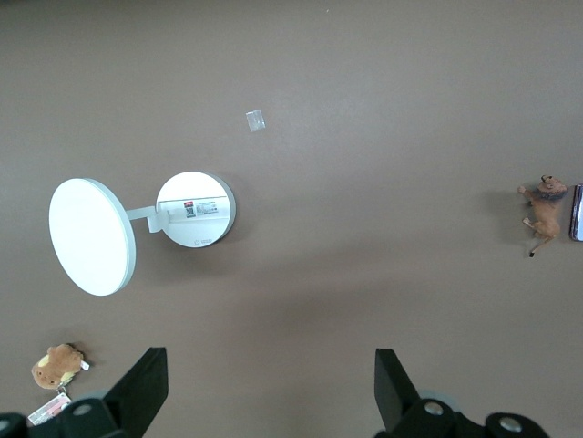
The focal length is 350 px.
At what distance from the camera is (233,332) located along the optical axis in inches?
23.54

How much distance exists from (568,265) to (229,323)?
0.556 metres

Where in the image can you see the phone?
(576, 211)

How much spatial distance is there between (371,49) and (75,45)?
0.461 m

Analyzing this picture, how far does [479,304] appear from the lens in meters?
0.569

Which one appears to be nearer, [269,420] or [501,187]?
[501,187]

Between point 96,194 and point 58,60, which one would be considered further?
point 58,60

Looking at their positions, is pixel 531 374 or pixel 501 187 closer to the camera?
pixel 501 187

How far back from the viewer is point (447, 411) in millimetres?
103

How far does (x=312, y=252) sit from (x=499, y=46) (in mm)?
415

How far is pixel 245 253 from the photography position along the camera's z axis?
57.9 centimetres

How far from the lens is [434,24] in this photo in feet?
1.700

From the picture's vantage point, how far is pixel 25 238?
597 millimetres

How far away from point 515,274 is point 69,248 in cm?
61.8

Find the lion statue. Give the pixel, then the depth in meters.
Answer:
(544, 211), 0.499 meters

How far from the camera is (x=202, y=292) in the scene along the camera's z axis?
592 mm

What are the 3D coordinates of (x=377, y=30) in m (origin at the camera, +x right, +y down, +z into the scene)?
(0.124, -0.287, 0.524)

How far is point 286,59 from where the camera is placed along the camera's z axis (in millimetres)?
536

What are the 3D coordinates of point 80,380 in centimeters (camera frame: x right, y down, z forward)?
(-38.3, 28.2, 62.6)
